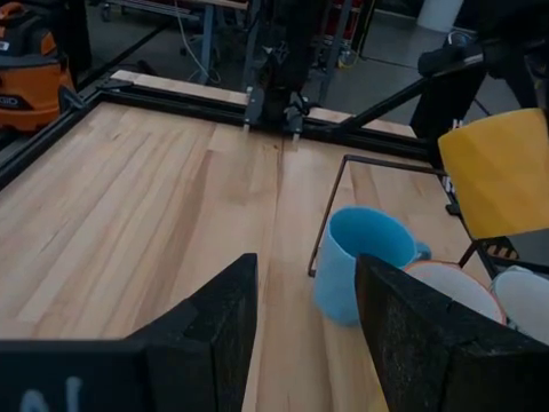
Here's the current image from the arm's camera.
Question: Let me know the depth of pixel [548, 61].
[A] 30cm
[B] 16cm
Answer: A

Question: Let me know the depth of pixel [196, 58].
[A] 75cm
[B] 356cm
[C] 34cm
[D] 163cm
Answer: B

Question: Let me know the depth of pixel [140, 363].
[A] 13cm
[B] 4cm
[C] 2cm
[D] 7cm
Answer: B

